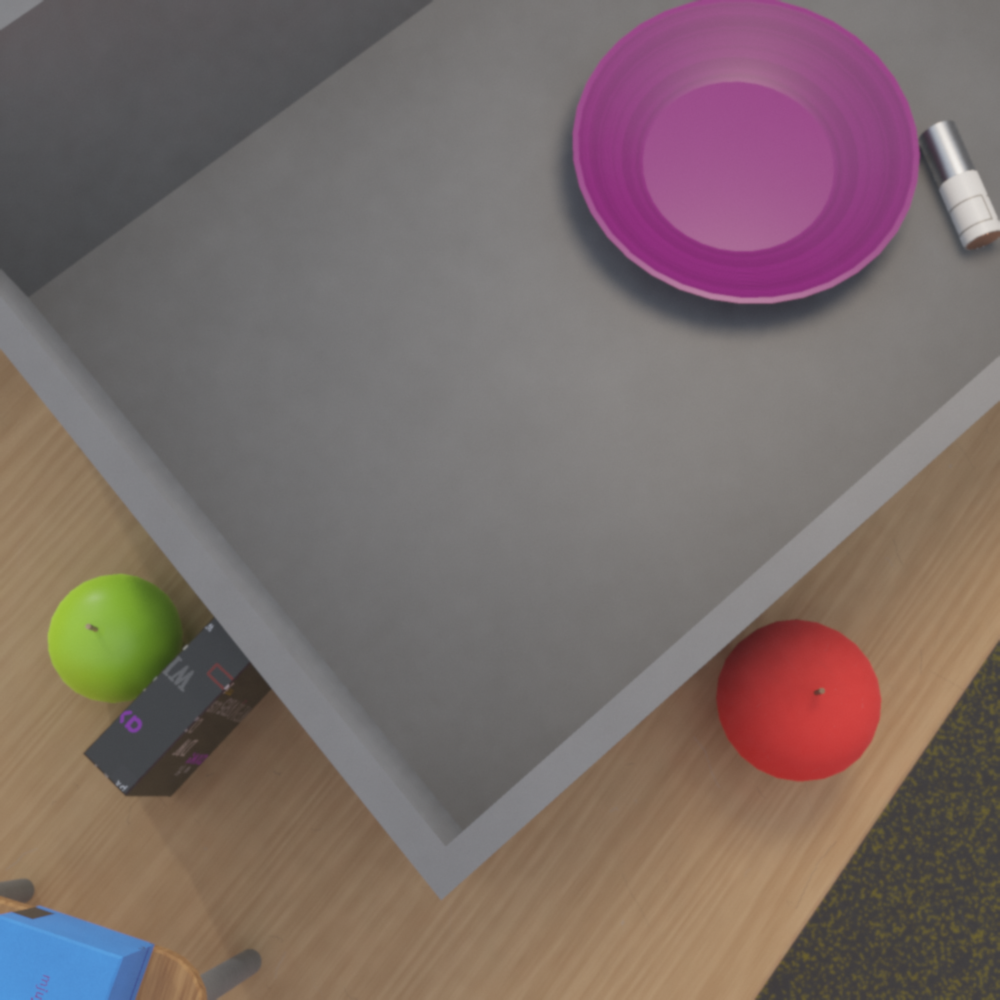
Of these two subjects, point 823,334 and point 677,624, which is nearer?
point 677,624

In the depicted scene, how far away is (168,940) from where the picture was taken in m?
0.55

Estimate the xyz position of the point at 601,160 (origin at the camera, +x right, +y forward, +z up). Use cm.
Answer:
(5.6, 63.1, 18.8)

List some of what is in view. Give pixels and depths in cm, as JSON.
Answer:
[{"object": "plate", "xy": [746, 150], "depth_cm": 64.6}, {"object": "box", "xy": [180, 716], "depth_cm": 50.6}]

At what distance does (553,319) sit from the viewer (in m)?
0.62

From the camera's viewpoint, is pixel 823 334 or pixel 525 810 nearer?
pixel 525 810

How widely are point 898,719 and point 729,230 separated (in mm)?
276

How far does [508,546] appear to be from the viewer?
59.3cm

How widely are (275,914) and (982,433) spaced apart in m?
0.44

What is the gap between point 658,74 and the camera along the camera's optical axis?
651 millimetres

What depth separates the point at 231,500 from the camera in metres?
0.60

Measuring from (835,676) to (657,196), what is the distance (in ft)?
0.94

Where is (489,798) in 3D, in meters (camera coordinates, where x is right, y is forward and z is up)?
(-0.005, 0.561, -0.147)

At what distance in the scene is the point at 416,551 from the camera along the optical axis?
1.945ft

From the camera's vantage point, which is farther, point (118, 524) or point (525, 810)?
point (118, 524)

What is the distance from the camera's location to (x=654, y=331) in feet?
2.04

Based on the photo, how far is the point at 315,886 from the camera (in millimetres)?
554

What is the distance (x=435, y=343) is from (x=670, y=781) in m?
0.26
